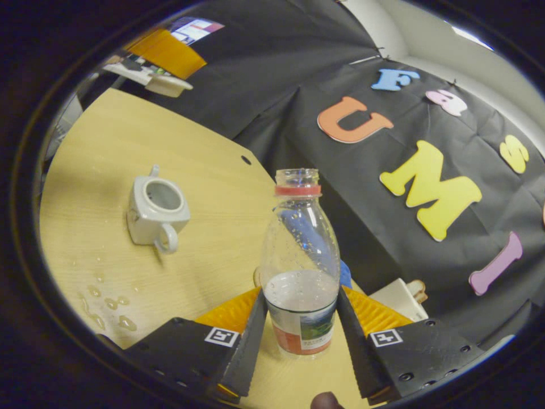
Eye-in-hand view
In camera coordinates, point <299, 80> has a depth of 76.1 cm.
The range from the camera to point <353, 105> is 71.3 cm.
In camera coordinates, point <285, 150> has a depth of 81.5 cm.
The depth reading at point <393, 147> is 61.6 cm.
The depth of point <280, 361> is 14.2 cm.
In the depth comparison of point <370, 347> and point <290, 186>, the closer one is point <370, 347>.
